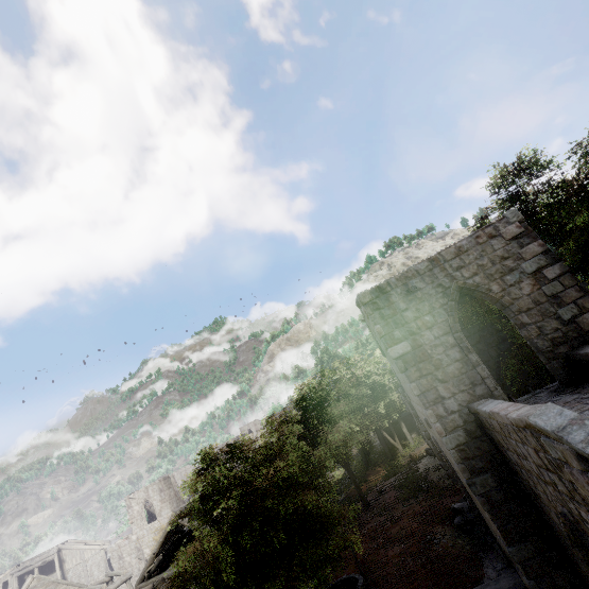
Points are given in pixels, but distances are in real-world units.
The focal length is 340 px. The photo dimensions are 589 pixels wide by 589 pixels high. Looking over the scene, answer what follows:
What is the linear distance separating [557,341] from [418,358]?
154 inches

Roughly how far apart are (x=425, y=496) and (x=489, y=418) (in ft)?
43.3

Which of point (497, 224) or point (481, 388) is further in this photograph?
point (497, 224)

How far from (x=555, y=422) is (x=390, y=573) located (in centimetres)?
1285

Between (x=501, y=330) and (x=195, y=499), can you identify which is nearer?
(x=195, y=499)

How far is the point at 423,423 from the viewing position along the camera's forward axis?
15.9m

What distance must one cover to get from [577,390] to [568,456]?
17.7 feet

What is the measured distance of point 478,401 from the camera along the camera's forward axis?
33.0ft

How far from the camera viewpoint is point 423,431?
20.3 m

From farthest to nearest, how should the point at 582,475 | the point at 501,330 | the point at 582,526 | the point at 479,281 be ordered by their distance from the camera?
the point at 501,330 → the point at 479,281 → the point at 582,526 → the point at 582,475

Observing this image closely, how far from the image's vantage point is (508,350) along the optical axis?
15.7 m

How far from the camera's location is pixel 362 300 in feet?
39.8

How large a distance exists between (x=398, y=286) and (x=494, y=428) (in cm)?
493

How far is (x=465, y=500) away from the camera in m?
16.7

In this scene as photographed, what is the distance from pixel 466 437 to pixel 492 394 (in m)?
1.51

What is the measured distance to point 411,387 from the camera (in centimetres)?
1113

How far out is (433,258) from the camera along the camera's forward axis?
39.2ft

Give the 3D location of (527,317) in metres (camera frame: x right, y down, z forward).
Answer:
(7.14, 0.69, 10.88)

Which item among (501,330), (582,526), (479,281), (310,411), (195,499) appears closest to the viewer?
(582,526)

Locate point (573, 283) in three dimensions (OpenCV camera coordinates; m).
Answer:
(8.43, -0.35, 10.75)

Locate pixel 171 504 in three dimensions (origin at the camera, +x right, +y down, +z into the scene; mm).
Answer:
(-16107, 27240, 44913)

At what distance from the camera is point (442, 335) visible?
1131cm
